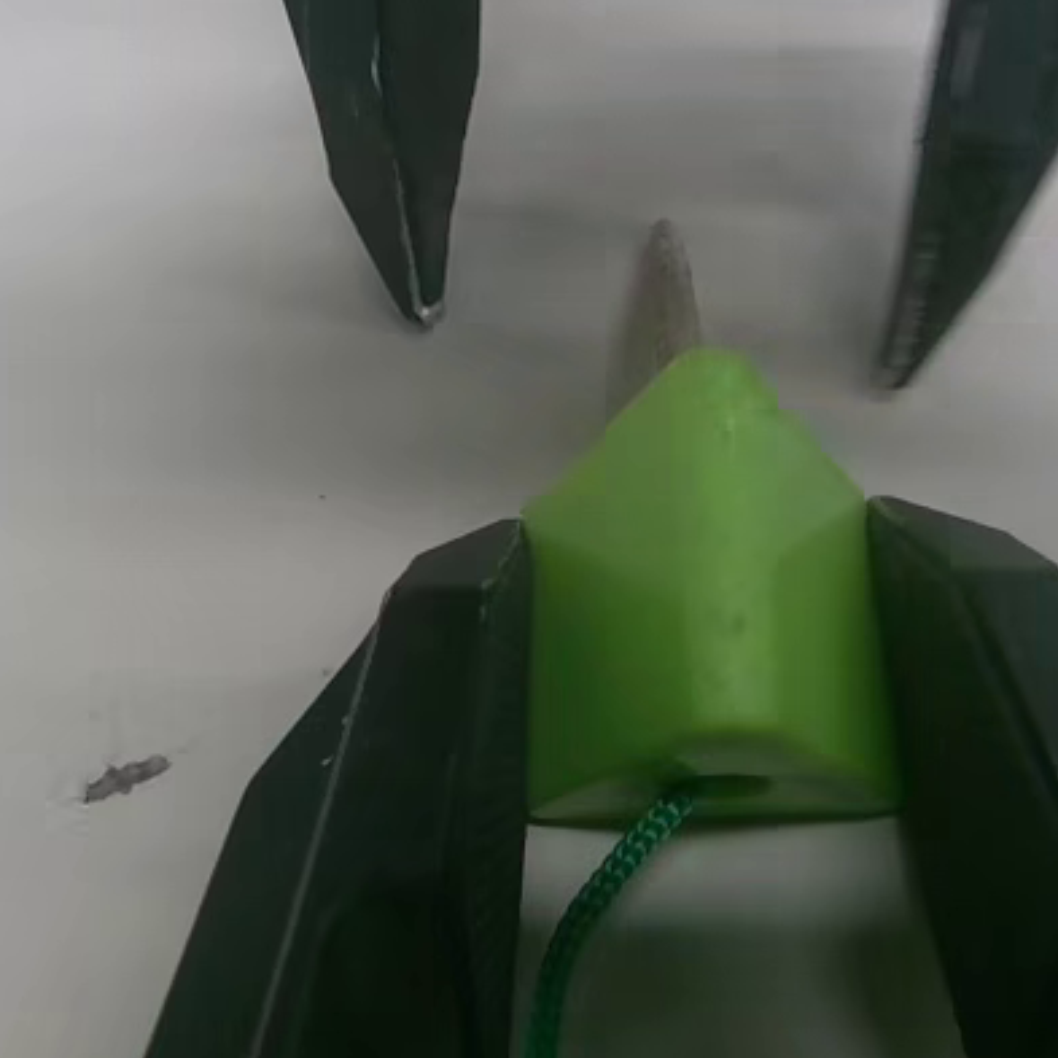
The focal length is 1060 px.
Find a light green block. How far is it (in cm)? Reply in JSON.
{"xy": [701, 601], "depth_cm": 7.7}
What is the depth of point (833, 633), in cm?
8.2
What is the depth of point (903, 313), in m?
0.107
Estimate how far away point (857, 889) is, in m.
0.088
